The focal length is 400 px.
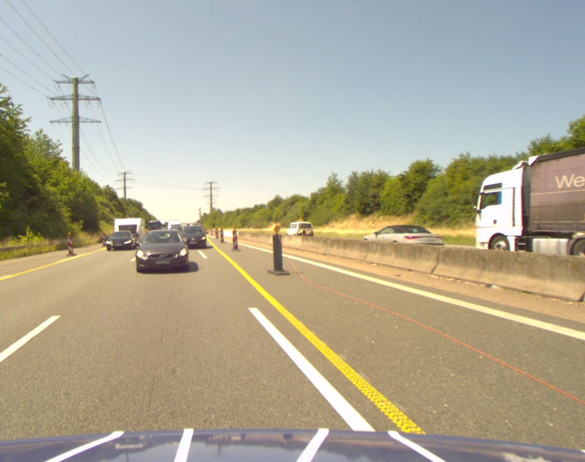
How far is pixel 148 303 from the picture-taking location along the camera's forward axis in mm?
8093

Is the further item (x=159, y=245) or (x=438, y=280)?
(x=159, y=245)

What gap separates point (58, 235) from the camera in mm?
32403

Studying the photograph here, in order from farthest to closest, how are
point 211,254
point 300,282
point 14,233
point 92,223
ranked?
point 92,223 > point 14,233 > point 211,254 > point 300,282

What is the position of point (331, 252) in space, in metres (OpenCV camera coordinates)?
(1.44, 0.96, 19.25)

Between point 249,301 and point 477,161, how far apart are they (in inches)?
1827

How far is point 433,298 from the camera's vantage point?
30.7ft

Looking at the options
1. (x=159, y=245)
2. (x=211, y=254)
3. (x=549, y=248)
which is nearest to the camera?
(x=159, y=245)

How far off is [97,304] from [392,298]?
6.37 m

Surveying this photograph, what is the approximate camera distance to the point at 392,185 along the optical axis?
2589 inches

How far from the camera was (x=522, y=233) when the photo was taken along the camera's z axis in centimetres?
1868

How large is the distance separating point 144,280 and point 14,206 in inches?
1159

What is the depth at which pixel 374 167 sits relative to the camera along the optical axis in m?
71.8

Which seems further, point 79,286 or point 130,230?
point 130,230

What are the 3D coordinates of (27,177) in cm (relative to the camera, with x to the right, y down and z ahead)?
(-2894, -589, 3780)

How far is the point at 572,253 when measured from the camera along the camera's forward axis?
1687 centimetres

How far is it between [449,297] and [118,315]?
271 inches

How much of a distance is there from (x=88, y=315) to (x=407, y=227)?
49.0m

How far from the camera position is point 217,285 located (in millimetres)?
10745

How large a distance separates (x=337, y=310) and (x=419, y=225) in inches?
1764

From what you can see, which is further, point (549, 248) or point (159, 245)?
point (549, 248)

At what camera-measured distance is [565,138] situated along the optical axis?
4980 cm

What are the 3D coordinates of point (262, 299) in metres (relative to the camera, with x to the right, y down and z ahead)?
(-0.76, 1.52, 8.93)
